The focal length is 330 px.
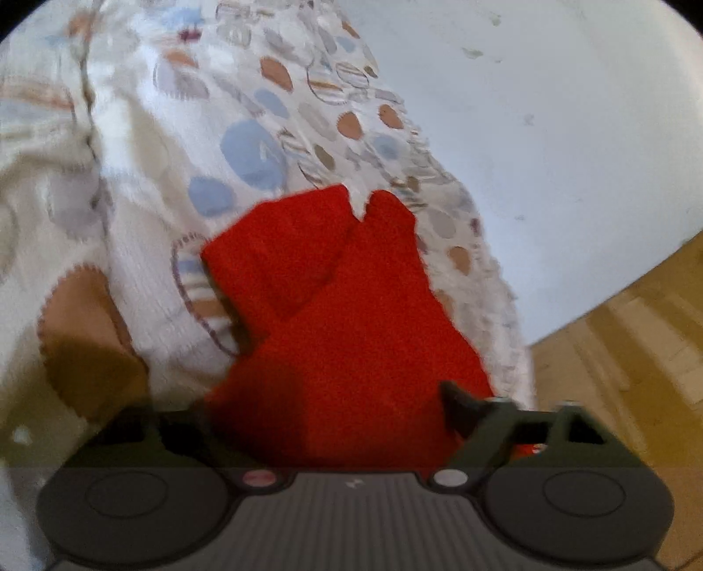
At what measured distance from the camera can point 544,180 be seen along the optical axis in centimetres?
122.7

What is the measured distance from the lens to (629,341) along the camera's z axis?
995 millimetres

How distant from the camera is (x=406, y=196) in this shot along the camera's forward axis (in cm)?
51.2

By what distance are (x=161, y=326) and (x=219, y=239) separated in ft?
0.162

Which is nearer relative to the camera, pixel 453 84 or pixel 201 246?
pixel 201 246

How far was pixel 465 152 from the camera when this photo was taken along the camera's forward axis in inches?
50.37

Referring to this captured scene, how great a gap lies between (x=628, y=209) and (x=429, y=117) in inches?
42.69

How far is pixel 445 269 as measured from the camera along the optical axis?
47.8 centimetres

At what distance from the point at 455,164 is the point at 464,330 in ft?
3.706

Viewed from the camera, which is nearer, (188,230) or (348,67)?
(188,230)

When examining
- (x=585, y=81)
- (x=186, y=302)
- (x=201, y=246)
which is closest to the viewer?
(x=186, y=302)

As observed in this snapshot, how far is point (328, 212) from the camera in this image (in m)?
0.212

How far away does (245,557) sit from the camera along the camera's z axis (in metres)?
0.036

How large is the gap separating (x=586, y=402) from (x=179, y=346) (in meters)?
1.302

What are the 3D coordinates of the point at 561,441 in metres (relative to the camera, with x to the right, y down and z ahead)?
(0.053, 0.036, 0.067)

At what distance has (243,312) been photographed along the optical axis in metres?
0.128

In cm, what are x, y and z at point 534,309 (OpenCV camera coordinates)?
(88.4, 2.5, 144.8)

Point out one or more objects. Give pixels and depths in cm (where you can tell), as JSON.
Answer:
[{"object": "red fleece garment", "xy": [352, 316]}, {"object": "patterned bedspread", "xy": [145, 185], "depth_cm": 13.2}]
